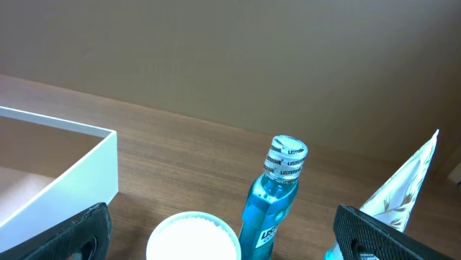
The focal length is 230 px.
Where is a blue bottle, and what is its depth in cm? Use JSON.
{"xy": [272, 191], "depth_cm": 20.0}
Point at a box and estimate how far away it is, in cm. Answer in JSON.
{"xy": [45, 145], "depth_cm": 31.6}
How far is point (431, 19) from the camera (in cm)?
47.5
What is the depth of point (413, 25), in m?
0.483
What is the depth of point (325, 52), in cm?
52.8
